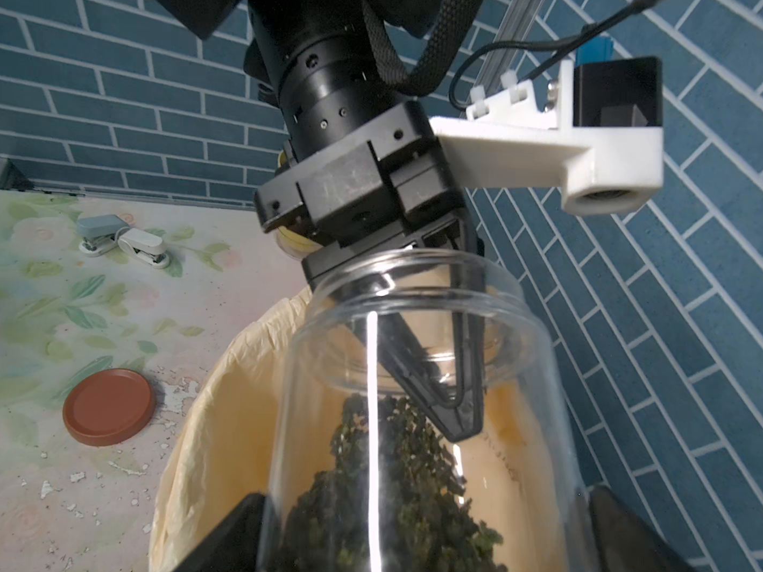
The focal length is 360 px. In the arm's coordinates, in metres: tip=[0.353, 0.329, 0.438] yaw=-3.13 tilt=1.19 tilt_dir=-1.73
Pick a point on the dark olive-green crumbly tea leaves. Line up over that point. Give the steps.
Dark olive-green crumbly tea leaves: pixel (399, 500)
Spot straight below the gripper: (419, 504)
Gap right in the picture ≈ -0.016 m
Gap up in the picture ≈ -0.006 m
Picture right, in the arm's axes = (cos(yaw), sin(yaw)) = (cos(-3.13), sin(-3.13)) = (-1.000, -0.012)
Picture up, in the arm's axes = (-sin(yaw), cos(yaw)) = (0.012, -1.000)
Move = gap right · picture right + gap up · picture up = -0.016 · (-1.000, -0.012) + (-0.006) · (0.012, -1.000) = (0.016, 0.006) m
New position = tip + move = (0.353, 0.329) + (0.016, 0.006) = (0.369, 0.335) m
Distance to move = √(0.016² + 0.006²) = 0.017 m
Lined up already (within 0.02 m)? 0.017 < 0.02, so yes
